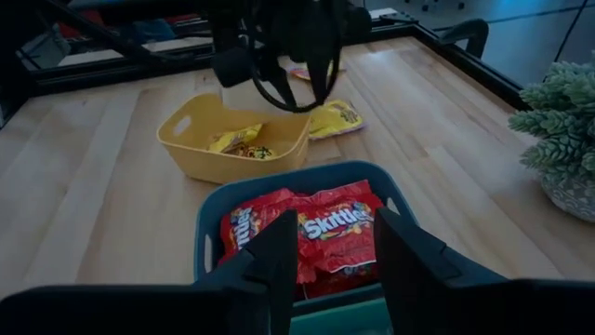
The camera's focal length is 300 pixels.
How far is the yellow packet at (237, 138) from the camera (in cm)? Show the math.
Real span ≈ 5.7 cm
Endpoints: (208, 146), (256, 134)
Span in the image = √((256 - 208)² + (146 - 134)²) = 49 px
Distance from the camera = focal length × real span / span in the image = 300 × 5.7 / 49 = 34.9 cm
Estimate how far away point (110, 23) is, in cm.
74.1
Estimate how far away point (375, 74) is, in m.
0.497
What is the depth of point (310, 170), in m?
0.258
